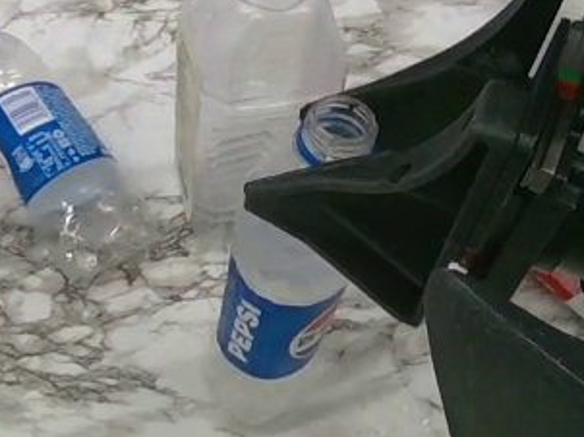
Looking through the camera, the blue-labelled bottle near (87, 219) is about 0.52 metres away.
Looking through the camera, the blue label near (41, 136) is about 0.49 metres away.
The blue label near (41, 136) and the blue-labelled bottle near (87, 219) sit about 0.07 metres from each other.
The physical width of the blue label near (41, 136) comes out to 0.06 metres.
